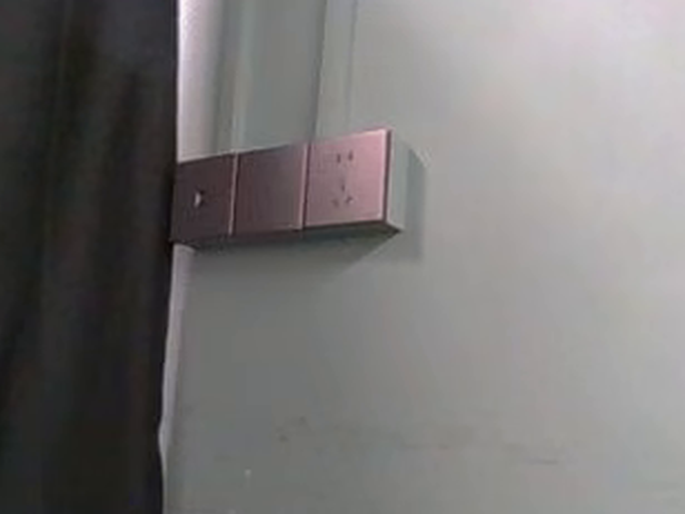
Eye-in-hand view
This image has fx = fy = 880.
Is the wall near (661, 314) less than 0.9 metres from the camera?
yes

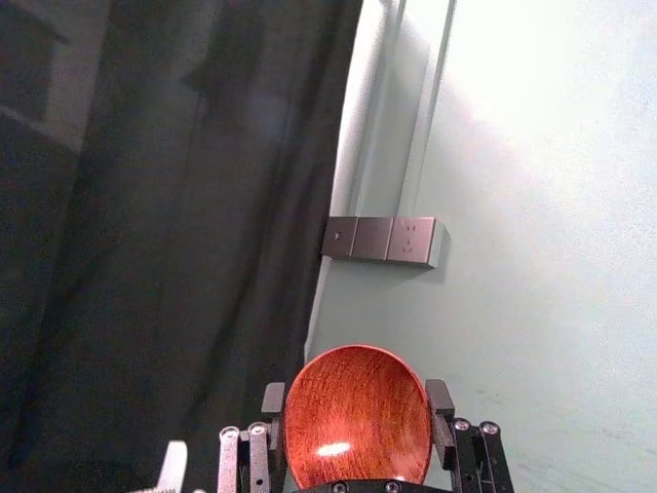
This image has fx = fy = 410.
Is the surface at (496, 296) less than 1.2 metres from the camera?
yes

